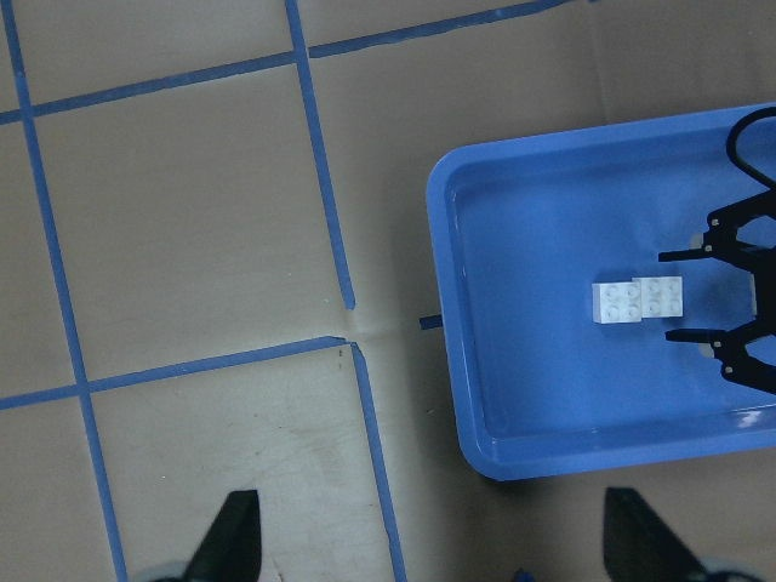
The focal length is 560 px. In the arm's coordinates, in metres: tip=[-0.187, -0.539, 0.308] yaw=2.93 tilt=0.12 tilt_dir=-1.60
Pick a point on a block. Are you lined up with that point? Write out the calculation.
Block: at (615, 300)
Going straight down, the gripper lands at: (417, 363)
Gap right in the picture ≈ 0.158 m
Gap up in the picture ≈ 0.051 m
Picture right, in the arm's axes = (cos(yaw), sin(yaw)) = (cos(2.93), sin(2.93)) = (-0.978, 0.210)
Picture up, in the arm's axes = (-sin(yaw), cos(yaw)) = (-0.210, -0.978)
Move = gap right * picture right + gap up * picture up = 0.158 * (-0.978, 0.210) + 0.051 * (-0.210, -0.978) = (-0.165, -0.017) m
Goal = tip + move = (-0.187, -0.539) + (-0.165, -0.017) = (-0.352, -0.556) m
Length of the move = sqrt((-0.165)^2 + (-0.017)^2) = 0.166 m
Lined up (within 0.02 m)? 0.166 >= 0.02, so no
